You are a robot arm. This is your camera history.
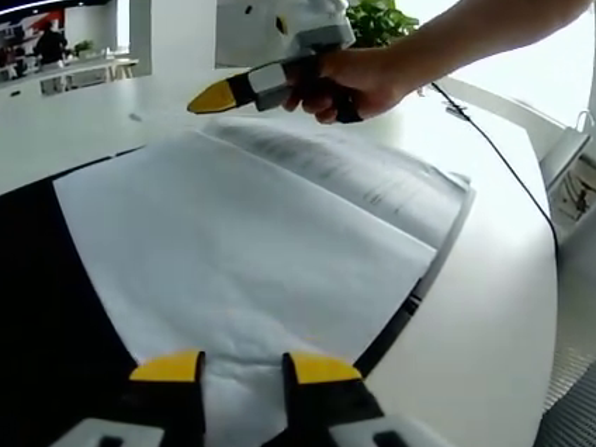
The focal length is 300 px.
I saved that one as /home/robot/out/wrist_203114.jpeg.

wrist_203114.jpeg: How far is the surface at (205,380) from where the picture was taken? Approx. 110 mm.
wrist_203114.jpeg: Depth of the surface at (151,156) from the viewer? Approx. 276 mm.
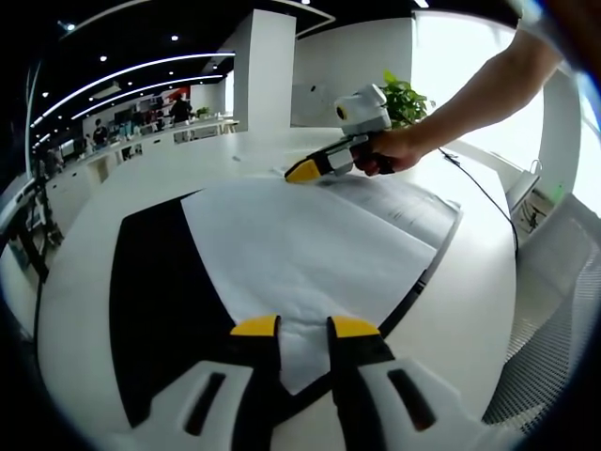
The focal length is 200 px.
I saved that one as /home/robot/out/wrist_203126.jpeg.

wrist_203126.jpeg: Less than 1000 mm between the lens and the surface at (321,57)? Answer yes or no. No.
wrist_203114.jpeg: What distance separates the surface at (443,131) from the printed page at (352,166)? Approx. 450 mm.
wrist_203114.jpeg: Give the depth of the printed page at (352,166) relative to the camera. Approx. 284 mm.
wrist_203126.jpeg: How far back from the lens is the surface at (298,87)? Approx. 3042 mm.
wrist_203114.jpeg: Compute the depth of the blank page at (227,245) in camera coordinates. Approx. 182 mm.
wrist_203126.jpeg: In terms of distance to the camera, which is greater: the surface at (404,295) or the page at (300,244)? The page at (300,244).
